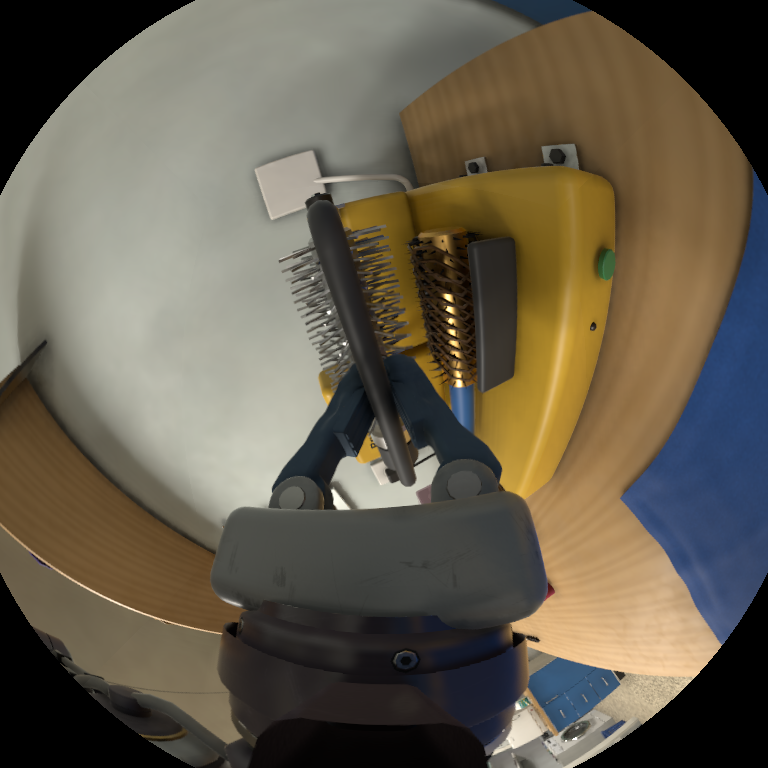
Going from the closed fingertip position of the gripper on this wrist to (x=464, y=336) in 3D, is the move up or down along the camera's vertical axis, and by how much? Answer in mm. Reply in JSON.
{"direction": "up", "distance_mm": 27}

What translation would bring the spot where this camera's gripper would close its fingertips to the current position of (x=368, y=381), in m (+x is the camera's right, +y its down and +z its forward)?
(-0.006, 0.003, -0.031)

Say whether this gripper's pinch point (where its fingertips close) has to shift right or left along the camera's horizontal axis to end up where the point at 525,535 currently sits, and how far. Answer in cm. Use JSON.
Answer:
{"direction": "right", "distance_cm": 2.5}

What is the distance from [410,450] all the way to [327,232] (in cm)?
17.9

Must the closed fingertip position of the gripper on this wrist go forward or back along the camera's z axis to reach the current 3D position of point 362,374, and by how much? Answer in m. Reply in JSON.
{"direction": "back", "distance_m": 0.032}

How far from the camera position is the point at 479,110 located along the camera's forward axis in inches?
4.46

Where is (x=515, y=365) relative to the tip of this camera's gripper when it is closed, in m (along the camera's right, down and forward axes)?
(0.093, -0.009, 0.044)

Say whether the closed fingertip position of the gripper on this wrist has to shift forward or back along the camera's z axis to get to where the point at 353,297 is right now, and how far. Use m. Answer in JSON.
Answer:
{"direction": "back", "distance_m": 0.050}

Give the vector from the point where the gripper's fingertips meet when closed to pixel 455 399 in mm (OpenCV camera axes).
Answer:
(59, 17, 85)

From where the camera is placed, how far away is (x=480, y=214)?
12.8 centimetres

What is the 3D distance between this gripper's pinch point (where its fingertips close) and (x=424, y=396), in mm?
33

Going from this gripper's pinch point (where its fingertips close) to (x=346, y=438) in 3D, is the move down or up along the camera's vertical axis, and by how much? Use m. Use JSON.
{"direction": "down", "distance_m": 0.024}

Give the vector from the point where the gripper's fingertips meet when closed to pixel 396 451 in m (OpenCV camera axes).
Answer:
(0.006, 0.036, -0.006)

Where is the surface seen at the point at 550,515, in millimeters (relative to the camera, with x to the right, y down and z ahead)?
(226, 178, 267)

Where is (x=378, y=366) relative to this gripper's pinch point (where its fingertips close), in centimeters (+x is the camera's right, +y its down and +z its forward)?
(-0.2, -0.2, -3.4)

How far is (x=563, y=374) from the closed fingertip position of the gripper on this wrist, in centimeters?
10.8

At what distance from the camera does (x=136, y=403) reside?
0.880ft

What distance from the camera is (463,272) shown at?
140 mm
